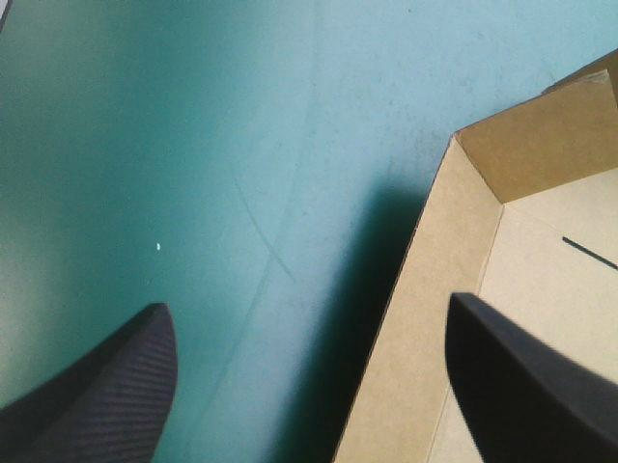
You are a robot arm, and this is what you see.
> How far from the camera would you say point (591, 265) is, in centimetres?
roughly 39.0 cm
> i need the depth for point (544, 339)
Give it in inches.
roughly 14.3 in
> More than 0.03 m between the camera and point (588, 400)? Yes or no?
yes
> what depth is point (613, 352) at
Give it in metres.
roughly 0.381 m
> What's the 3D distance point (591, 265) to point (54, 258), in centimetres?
roughly 39.2 cm
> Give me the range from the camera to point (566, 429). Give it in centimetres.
roughly 6.8 cm
